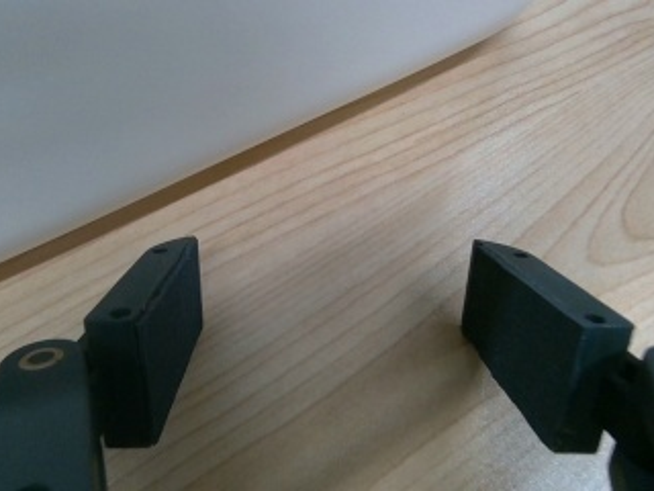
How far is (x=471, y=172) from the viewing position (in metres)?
0.13

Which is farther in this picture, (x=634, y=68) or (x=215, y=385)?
(x=634, y=68)

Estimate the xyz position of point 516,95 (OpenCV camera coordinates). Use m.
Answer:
(0.062, -0.050, 0.152)

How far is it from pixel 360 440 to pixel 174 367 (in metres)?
0.04

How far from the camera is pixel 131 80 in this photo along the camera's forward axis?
84 mm

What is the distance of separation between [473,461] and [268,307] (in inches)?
2.18

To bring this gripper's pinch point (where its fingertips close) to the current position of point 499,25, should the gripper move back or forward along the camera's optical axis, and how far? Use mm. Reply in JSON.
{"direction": "forward", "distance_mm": 34}

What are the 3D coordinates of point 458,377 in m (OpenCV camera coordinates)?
(0.030, 0.030, 0.104)

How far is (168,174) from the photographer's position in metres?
0.11

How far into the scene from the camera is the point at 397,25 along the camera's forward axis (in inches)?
4.63

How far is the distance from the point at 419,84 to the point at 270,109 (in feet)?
0.20

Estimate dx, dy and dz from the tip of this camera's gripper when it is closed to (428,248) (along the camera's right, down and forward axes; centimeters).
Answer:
(2.6, -0.7, 0.6)

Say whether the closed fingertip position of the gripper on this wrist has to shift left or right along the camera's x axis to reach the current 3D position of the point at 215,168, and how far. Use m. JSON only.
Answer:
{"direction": "left", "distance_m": 0.033}

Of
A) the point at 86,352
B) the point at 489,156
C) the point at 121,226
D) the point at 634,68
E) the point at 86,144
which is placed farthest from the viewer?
the point at 634,68

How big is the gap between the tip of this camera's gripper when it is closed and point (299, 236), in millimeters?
14

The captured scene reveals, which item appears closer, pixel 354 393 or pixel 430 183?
pixel 354 393

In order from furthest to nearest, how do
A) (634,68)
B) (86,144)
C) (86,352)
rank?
(634,68)
(86,144)
(86,352)

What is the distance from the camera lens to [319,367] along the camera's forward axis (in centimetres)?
10.2

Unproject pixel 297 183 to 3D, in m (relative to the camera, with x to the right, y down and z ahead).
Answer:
(-0.009, -0.018, 0.127)

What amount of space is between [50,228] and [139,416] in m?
0.06

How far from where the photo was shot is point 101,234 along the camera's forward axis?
0.374 feet

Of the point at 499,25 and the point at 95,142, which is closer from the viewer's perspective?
the point at 95,142

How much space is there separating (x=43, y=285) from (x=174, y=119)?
54 millimetres

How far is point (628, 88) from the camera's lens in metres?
0.16

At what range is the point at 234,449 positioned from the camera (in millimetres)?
92

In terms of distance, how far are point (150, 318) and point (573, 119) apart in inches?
5.64

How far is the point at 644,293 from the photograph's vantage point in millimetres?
118
